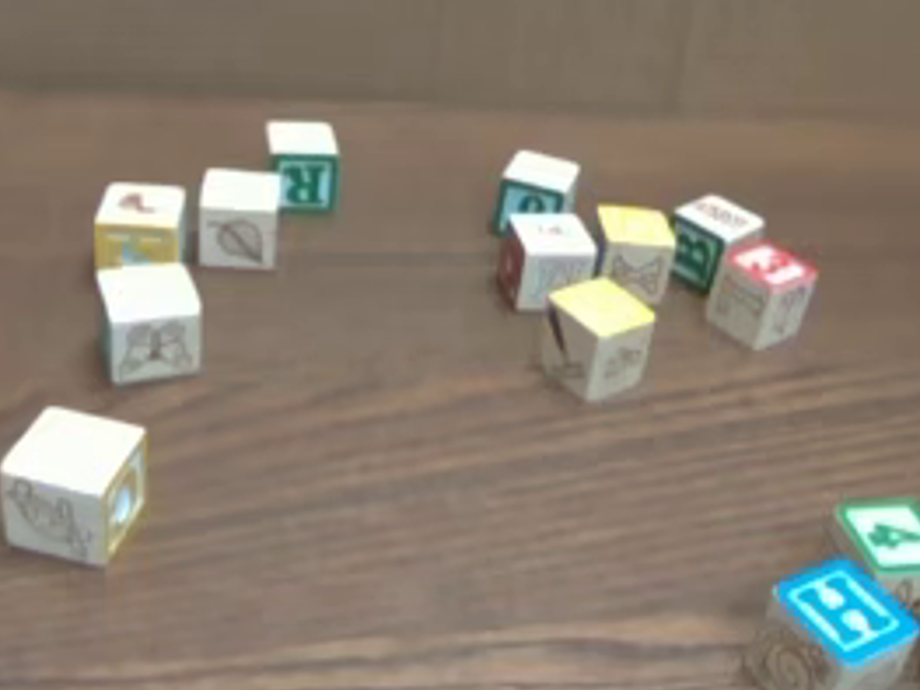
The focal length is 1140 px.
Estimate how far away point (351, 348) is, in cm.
42.7
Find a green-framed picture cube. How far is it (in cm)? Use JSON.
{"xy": [302, 145], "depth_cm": 49.6}
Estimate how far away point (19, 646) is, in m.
0.295
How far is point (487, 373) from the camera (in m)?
0.426
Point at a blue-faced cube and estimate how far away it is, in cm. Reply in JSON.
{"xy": [830, 642], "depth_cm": 29.7}
